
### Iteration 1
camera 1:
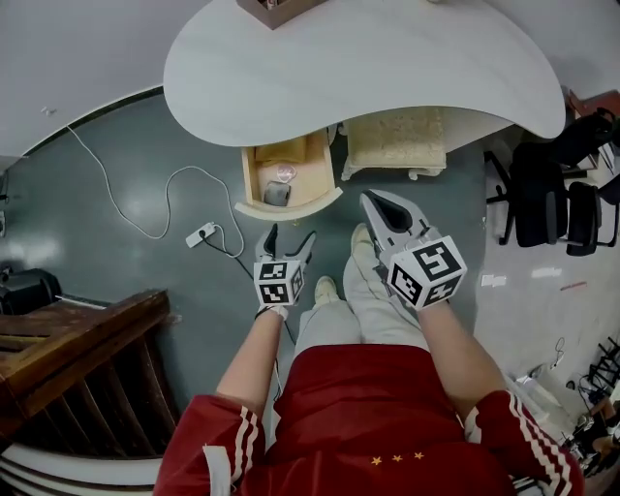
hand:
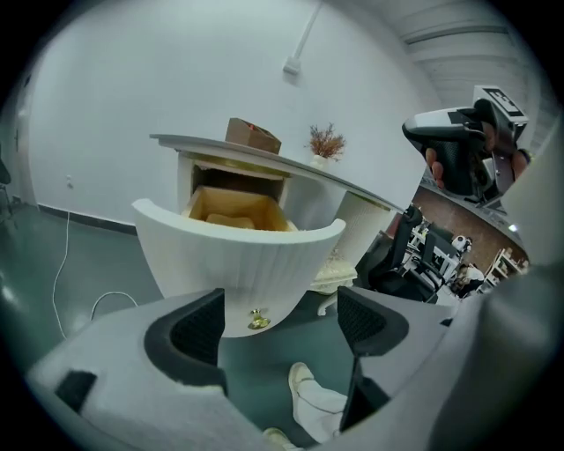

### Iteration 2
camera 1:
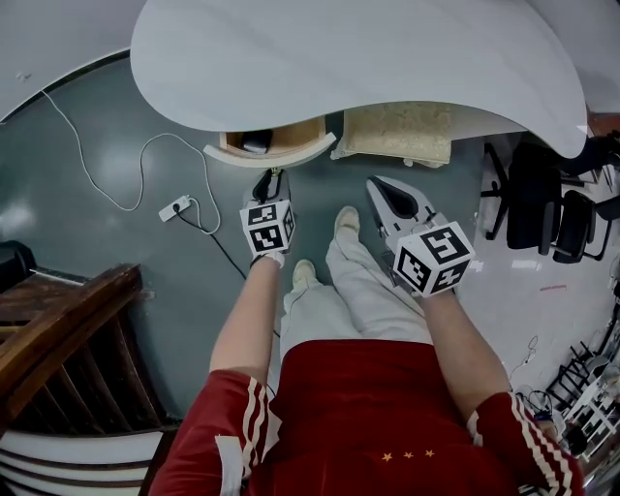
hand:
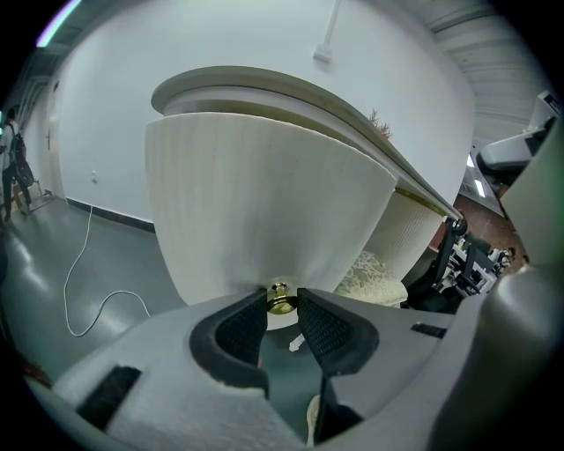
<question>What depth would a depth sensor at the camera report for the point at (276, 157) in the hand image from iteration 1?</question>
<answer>Close to 21.9 centimetres.</answer>
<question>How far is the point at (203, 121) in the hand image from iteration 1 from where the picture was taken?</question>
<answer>Roughly 57.5 centimetres.</answer>
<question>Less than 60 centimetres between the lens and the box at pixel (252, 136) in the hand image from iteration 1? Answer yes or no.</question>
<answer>Yes</answer>
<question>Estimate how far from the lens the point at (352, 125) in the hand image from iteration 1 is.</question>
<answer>The depth is 76.2 centimetres.</answer>
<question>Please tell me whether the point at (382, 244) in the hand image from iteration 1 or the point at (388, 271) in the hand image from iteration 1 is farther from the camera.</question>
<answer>The point at (382, 244) in the hand image from iteration 1 is deeper.</answer>
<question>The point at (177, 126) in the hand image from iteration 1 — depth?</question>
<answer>Roughly 54.0 centimetres from the viewpoint.</answer>
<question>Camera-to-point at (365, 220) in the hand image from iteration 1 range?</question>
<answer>It's 62.5 centimetres away.</answer>
